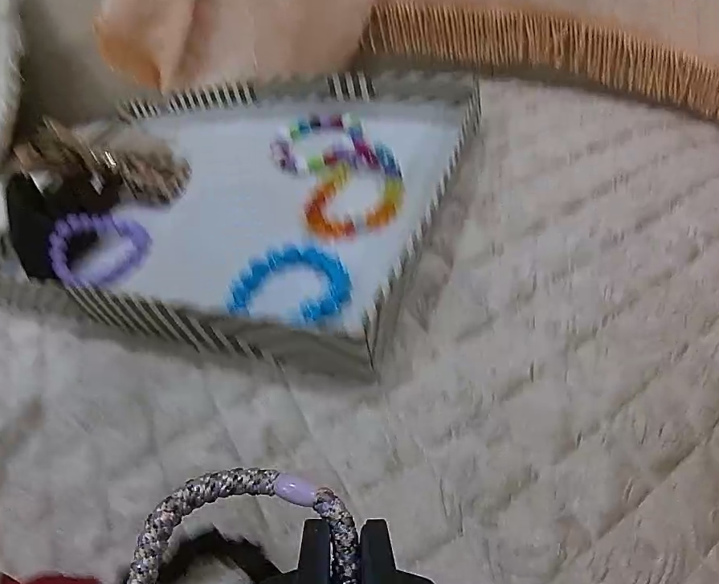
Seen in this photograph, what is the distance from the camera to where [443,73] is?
41.4cm

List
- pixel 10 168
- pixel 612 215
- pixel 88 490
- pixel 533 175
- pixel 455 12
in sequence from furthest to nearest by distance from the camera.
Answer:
pixel 10 168 > pixel 455 12 > pixel 533 175 > pixel 612 215 > pixel 88 490

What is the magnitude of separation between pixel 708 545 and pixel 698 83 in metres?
0.38

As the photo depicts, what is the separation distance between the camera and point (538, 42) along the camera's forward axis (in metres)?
0.36

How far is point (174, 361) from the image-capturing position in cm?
23.8

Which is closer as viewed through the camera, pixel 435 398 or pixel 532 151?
pixel 435 398

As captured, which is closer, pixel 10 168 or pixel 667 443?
pixel 667 443

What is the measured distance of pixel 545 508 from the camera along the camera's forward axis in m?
0.16

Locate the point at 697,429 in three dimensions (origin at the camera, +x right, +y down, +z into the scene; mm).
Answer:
(143, 48, 167)

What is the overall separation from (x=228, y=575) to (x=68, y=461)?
0.368 feet

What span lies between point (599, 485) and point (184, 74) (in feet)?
1.73

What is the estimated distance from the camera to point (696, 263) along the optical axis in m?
0.23

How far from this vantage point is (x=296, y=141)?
0.36 metres

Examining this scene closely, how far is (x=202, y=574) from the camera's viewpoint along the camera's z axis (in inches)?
6.15

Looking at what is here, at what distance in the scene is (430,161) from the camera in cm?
31.4

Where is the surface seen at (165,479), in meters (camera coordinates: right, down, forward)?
(-0.084, 0.078, 0.190)

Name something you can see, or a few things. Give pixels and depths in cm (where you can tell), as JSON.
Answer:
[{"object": "grey-lilac braided hair tie", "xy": [169, 548]}, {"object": "tray", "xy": [209, 331], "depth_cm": 21.9}, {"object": "dark hair tie", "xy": [225, 552]}]

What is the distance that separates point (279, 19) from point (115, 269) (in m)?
0.28
